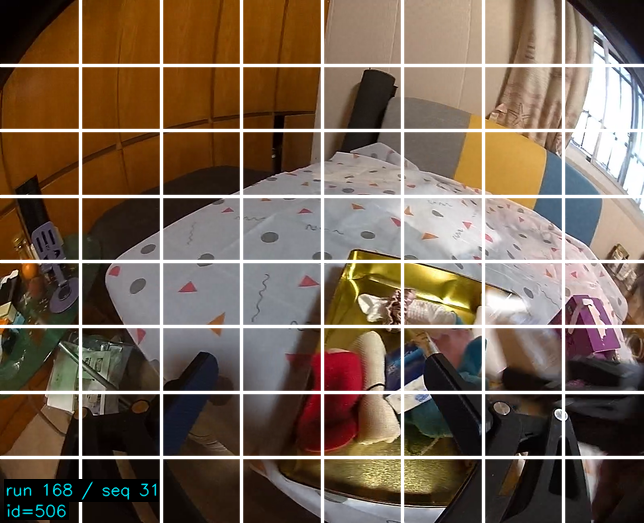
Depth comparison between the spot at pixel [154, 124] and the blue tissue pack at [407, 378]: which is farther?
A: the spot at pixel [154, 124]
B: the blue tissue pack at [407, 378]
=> A
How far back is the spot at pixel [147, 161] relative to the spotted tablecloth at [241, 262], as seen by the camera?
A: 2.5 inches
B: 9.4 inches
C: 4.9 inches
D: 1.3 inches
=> B
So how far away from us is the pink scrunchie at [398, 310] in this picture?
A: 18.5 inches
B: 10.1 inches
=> B
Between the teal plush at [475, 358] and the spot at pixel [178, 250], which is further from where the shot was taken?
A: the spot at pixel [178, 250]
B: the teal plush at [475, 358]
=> A
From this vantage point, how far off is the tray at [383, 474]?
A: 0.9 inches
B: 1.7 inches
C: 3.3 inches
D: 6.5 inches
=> D
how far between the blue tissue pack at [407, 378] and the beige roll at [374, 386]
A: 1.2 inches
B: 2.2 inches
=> A
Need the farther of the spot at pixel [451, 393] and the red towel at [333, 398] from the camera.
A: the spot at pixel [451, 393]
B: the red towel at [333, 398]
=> B
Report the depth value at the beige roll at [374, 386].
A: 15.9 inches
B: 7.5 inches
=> B
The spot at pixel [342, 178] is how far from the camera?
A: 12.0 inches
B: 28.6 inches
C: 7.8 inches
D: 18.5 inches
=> B
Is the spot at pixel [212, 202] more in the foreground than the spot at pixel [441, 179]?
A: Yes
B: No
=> A
